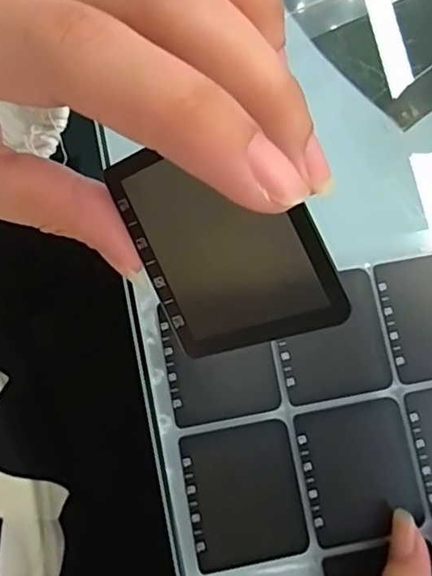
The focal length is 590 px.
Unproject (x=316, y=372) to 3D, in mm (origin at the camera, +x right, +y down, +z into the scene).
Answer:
(45, 35, 289)

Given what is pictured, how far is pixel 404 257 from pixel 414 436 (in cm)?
8.1

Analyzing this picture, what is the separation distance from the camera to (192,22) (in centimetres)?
9.9

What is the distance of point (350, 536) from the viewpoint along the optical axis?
291mm

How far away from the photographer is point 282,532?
28.7 centimetres

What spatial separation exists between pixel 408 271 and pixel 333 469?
0.319 ft

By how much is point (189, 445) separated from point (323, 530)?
6.8 centimetres

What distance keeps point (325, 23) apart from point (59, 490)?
313mm

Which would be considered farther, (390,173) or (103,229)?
(390,173)

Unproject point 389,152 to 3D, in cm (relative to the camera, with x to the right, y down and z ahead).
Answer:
(8.8, -7.2, 30.1)

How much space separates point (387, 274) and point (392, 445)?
7.7cm

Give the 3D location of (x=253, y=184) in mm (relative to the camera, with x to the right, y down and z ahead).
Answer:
(6, -17, 94)

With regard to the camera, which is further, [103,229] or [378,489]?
[378,489]

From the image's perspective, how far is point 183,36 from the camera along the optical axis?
0.099 m

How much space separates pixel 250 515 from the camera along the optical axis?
28.5 cm

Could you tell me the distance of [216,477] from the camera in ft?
0.930

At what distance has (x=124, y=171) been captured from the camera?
149 mm

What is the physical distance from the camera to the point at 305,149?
0.118 meters

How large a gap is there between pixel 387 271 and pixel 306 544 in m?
0.126

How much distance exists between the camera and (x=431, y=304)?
29.7cm
